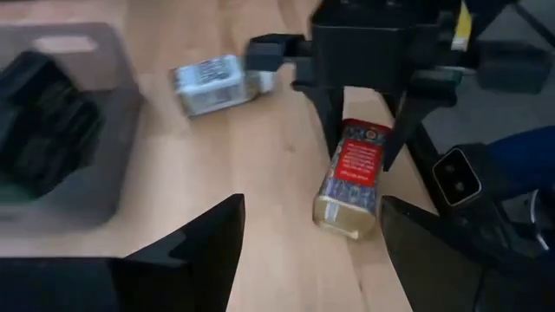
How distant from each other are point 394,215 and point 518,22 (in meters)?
2.681

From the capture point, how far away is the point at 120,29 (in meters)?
0.410

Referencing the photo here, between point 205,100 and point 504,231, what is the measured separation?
0.301 metres

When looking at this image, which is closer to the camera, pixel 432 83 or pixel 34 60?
pixel 432 83

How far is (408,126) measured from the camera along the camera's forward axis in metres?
0.207

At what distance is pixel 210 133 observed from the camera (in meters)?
0.314

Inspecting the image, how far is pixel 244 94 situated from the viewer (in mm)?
322

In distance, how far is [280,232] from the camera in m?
0.258

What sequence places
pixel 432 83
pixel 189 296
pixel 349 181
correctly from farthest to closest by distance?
pixel 349 181 → pixel 432 83 → pixel 189 296

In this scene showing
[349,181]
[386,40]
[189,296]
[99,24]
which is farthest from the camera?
[99,24]

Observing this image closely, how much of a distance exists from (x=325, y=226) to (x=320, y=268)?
0.131 feet

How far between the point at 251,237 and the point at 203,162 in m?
0.096

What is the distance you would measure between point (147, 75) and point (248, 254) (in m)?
0.265

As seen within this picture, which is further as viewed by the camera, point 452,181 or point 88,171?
point 452,181

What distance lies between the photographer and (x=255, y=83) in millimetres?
315

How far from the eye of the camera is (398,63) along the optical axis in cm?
13.5

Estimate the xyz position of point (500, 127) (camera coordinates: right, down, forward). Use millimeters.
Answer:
(1141, -162, 1436)

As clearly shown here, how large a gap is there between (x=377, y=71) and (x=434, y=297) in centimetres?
10.6

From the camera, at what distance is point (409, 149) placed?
306 millimetres

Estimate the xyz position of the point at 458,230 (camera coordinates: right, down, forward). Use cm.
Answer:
(4.7, 1.9, 7.3)

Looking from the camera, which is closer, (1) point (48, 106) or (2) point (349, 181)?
(2) point (349, 181)

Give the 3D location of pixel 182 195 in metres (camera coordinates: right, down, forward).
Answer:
(-0.096, 0.036, 0.275)

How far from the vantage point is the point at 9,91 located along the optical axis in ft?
0.750
